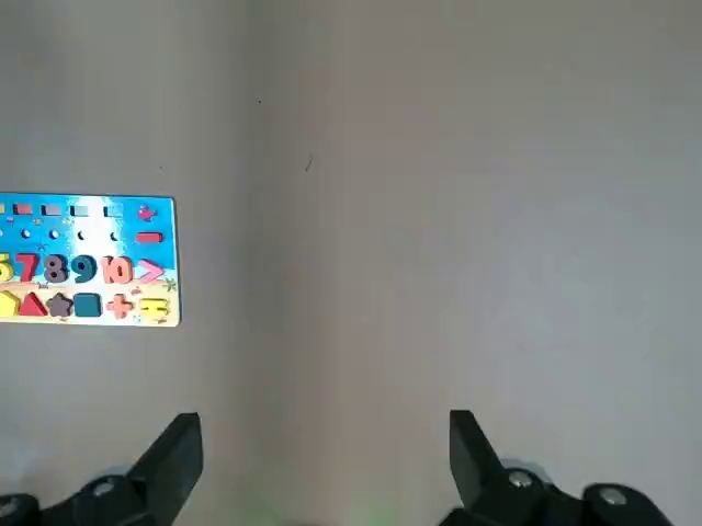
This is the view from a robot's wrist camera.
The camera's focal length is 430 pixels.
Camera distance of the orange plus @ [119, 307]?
roughly 585 millimeters
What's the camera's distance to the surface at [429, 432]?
roughly 612 millimeters
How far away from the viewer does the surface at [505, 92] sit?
roughly 526 millimeters
